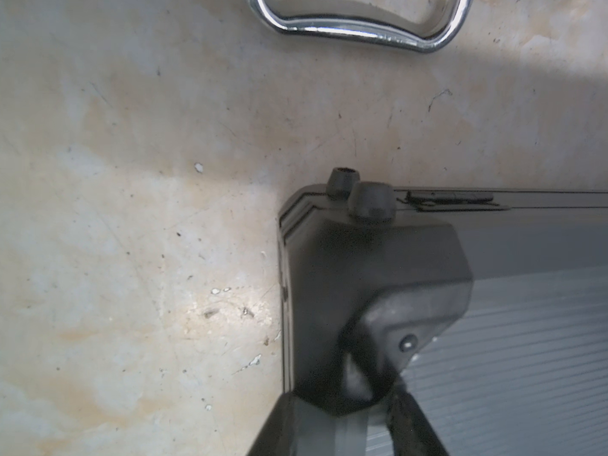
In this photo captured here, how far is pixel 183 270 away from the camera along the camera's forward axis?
150 mm

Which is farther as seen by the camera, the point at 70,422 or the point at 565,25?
the point at 70,422

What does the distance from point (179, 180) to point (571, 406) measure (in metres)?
0.211

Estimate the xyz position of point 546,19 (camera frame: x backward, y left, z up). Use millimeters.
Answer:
(-136, -126, 102)

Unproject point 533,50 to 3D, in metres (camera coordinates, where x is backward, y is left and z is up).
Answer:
(-0.140, -0.122, 0.089)

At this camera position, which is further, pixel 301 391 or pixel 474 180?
pixel 474 180

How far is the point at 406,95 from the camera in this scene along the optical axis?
0.454ft

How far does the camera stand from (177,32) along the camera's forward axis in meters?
0.118

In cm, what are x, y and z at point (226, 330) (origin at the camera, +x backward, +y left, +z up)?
(-16.6, 4.2, -5.4)

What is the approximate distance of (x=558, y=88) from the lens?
149 millimetres

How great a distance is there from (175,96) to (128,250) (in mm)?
70

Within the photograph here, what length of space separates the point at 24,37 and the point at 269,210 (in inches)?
4.09

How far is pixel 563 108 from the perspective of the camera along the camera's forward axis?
0.505ft

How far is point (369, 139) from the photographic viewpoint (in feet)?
0.469

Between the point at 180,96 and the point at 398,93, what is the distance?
0.099 meters

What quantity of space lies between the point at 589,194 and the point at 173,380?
10.60 inches

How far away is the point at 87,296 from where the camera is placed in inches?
5.79

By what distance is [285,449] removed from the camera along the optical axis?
2.76 inches

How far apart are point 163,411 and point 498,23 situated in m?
0.267

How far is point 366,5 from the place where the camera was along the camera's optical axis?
0.405 ft

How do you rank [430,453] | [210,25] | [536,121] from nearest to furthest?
[430,453], [210,25], [536,121]

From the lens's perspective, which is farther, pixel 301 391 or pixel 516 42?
pixel 516 42

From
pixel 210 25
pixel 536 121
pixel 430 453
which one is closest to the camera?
pixel 430 453
